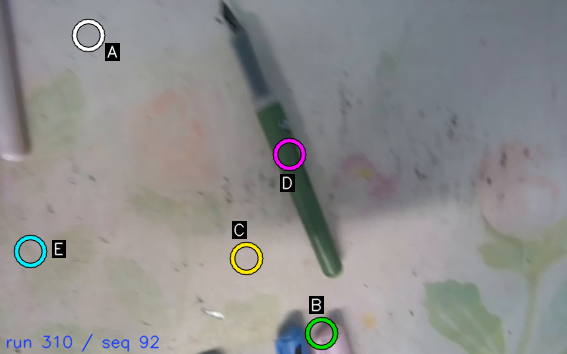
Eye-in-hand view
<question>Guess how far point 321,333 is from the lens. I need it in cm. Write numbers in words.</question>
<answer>Fifteen centimetres</answer>
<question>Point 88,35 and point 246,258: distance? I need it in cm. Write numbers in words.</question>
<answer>Twelve centimetres</answer>
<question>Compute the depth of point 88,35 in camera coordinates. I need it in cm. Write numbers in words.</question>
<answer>Fourteen centimetres</answer>
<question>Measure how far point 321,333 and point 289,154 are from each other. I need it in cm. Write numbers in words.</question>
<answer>Nine centimetres</answer>
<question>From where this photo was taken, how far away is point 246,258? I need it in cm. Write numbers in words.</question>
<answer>Fifteen centimetres</answer>
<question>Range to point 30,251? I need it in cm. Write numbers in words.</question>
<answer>Fifteen centimetres</answer>
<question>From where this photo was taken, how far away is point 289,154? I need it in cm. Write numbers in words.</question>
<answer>Thirteen centimetres</answer>
